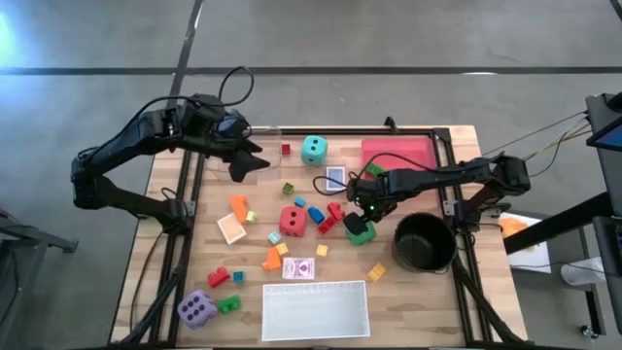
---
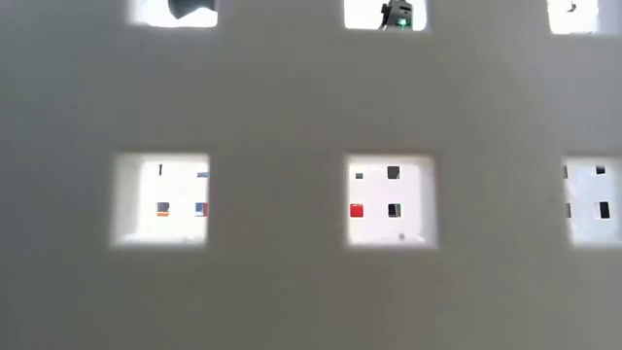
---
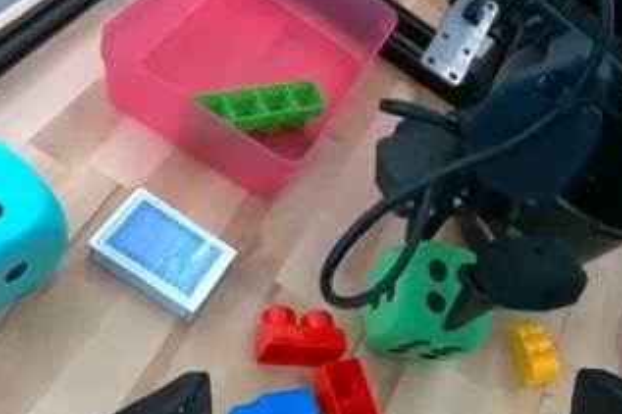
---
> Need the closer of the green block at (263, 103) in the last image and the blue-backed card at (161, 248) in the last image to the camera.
the blue-backed card
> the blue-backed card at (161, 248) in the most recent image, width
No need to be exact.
9 cm
